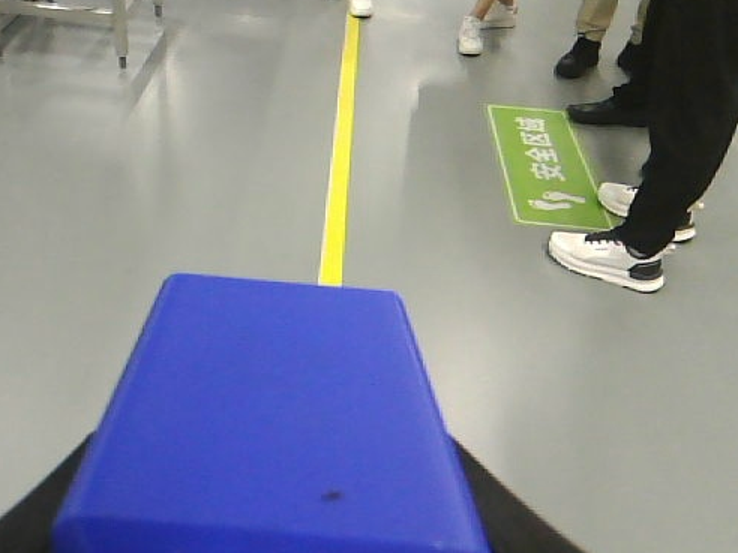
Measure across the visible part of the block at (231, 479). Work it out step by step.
Real span ~ 4.5 cm
Opposite edges: (75, 479), (462, 479)
Apparent span = 462 - 75 = 387 px
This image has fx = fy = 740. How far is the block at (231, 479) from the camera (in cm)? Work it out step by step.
Distance = focal length * real span / apparent span = 740 * 4.5 / 387 = 8.6 cm
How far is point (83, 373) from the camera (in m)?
1.504
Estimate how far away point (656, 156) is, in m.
1.719
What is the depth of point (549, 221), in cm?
206.0
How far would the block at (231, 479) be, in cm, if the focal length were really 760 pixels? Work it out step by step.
Distance = focal length * real span / apparent span = 760 * 4.5 / 387 = 8.8 cm
